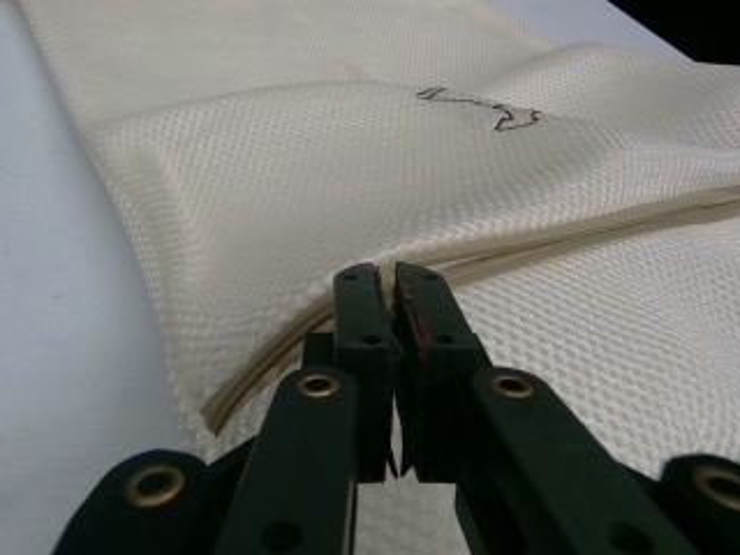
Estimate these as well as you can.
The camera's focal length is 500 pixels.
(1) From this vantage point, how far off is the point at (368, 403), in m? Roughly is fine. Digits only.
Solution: 0.08
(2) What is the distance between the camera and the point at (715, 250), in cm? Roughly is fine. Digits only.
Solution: 22
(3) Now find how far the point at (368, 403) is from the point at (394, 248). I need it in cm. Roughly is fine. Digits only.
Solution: 8
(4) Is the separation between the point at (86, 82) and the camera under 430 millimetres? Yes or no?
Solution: Yes
